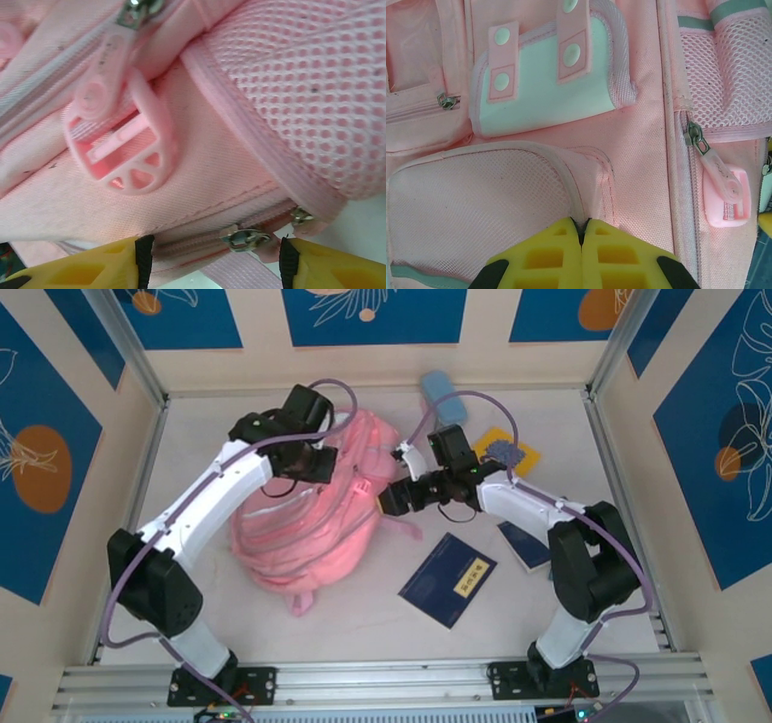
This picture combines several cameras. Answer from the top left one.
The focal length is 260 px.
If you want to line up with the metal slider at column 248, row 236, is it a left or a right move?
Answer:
Right, I think.
